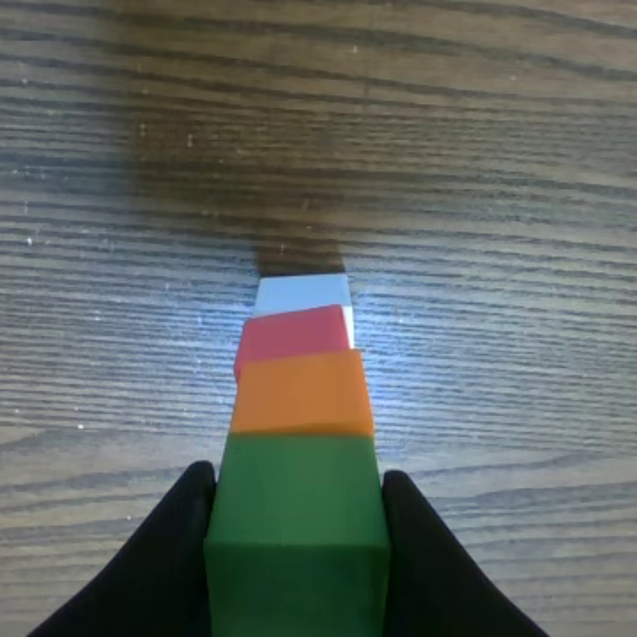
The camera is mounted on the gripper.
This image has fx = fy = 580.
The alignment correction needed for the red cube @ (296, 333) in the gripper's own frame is 0.1 cm to the left and 0.8 cm up.
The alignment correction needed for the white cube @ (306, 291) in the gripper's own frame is 0.2 cm to the right and 0.6 cm up.
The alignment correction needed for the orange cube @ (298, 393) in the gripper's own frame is 0.0 cm to the right and 0.9 cm up.
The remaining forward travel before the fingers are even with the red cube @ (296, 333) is 4.5 cm.
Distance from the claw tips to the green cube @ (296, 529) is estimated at 1.7 cm.
